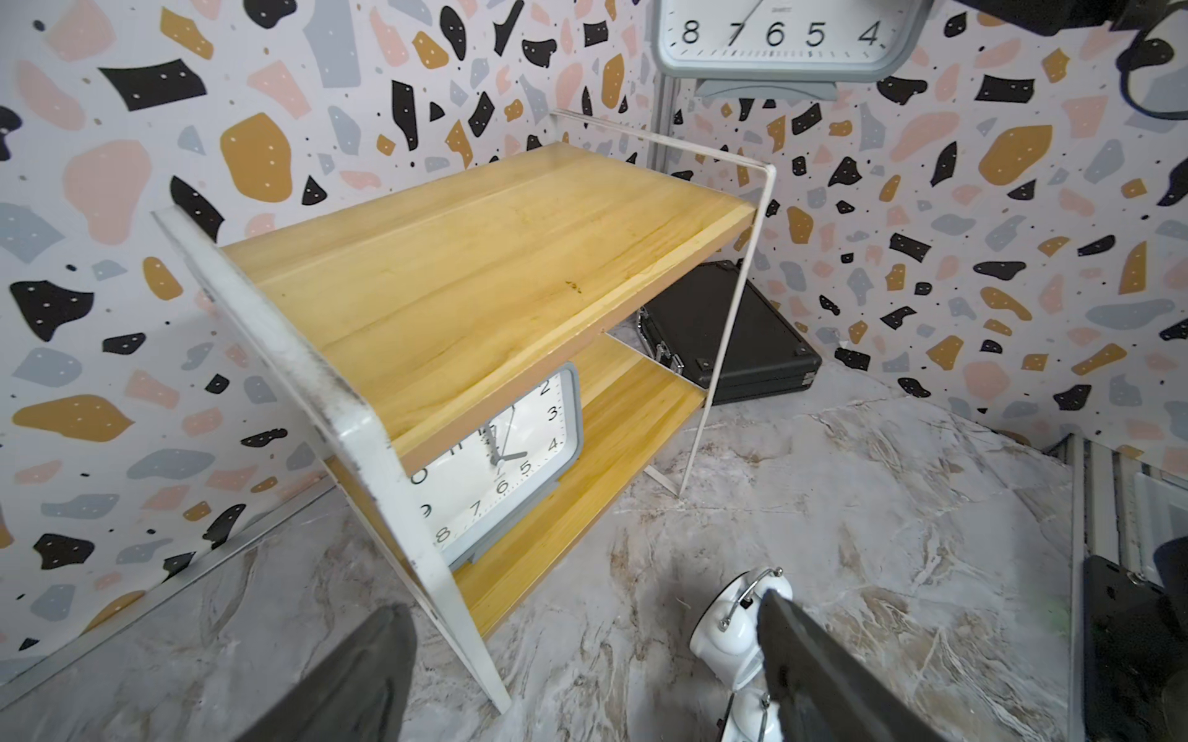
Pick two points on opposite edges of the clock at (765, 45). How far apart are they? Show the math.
True span ≈ 14.0 cm
Opposite edges: (656, 45), (914, 45)
Apparent span = 914 - 656 = 258 px
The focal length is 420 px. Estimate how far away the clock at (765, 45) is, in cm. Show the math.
Depth = focal length × true span / apparent span = 420 × 14.0 / 258 = 22.8 cm
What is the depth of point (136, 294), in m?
0.336
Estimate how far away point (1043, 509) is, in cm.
50.8
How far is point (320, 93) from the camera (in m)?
0.372
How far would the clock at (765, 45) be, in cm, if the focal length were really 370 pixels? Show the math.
Depth = focal length × true span / apparent span = 370 × 14.0 / 258 = 20.1 cm
